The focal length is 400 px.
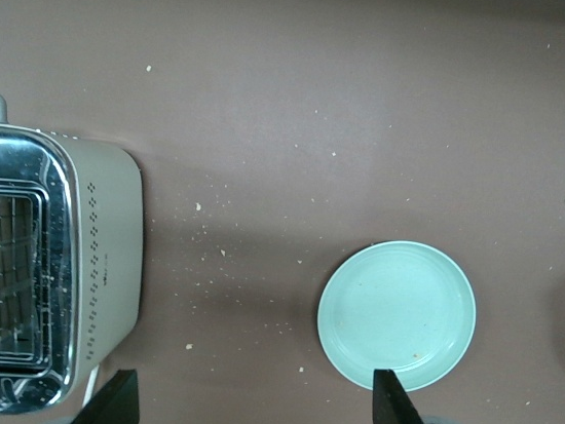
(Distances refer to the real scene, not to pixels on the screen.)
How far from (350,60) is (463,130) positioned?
16.5cm

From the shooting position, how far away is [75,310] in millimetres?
334

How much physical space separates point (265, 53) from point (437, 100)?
217 millimetres

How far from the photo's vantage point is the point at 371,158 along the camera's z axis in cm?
49.9

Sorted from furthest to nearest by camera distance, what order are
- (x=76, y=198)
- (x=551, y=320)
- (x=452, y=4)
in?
1. (x=551, y=320)
2. (x=452, y=4)
3. (x=76, y=198)

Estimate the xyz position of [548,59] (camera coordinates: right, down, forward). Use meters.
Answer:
(0.323, -0.186, 0.488)

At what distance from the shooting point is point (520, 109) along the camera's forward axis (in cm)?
49.3

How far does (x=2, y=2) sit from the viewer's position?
18.90 inches

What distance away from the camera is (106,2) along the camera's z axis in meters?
0.481

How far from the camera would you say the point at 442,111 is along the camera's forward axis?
494mm

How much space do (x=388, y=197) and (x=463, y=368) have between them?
0.254 metres

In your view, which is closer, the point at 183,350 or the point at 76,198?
the point at 76,198

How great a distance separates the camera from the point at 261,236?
507 millimetres

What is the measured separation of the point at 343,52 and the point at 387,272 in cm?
27.7

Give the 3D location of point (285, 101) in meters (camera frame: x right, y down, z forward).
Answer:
(0.003, -0.135, 0.492)

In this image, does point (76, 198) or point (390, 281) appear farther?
point (390, 281)

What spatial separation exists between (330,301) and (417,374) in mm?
155

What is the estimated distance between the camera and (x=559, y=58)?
48.8 centimetres

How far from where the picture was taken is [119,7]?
0.481 metres

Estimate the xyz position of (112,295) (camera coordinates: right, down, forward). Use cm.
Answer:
(-17.6, 8.6, 40.7)

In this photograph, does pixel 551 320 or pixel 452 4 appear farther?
pixel 551 320

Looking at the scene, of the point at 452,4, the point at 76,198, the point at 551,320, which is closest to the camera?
the point at 76,198

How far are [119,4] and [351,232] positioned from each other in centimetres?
39.5
